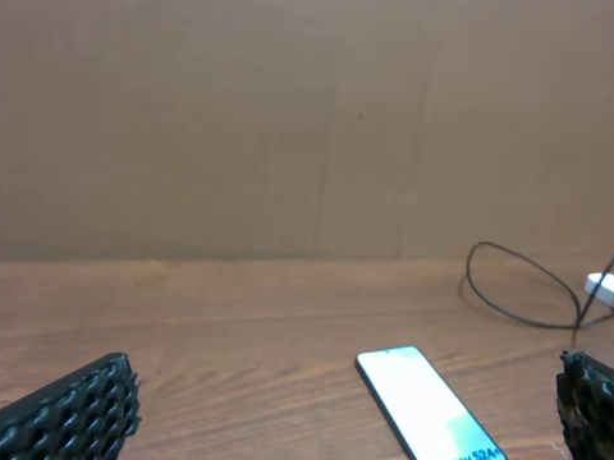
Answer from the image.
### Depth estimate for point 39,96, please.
536mm, roughly.

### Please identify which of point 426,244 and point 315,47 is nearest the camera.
Should be point 315,47.

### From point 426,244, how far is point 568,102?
I get 333mm.

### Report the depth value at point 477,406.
387mm from the camera.

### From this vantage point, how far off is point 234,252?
654mm, roughly.

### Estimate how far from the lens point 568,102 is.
Estimated at 659mm.

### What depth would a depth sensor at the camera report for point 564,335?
I'd estimate 511mm.

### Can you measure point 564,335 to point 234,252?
It comes to 477mm.

